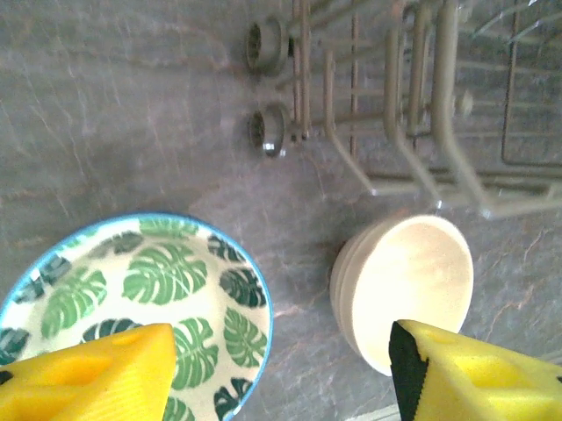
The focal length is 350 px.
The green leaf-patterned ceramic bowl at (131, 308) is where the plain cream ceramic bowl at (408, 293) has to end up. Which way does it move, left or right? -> left
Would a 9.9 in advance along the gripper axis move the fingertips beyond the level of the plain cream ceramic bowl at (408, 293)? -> yes
